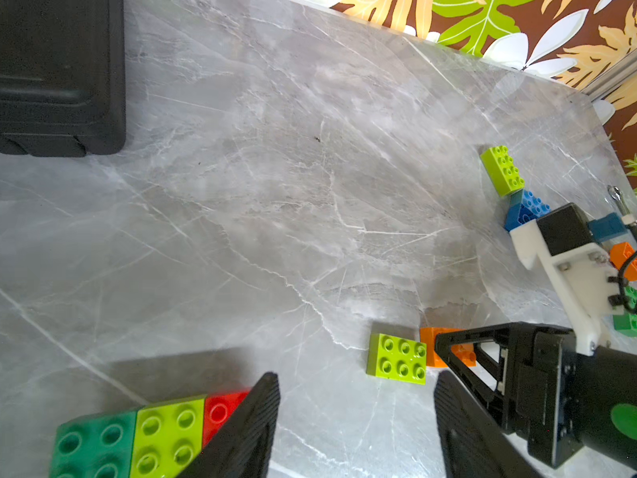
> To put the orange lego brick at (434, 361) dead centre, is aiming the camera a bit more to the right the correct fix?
yes
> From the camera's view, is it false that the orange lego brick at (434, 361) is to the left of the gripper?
yes
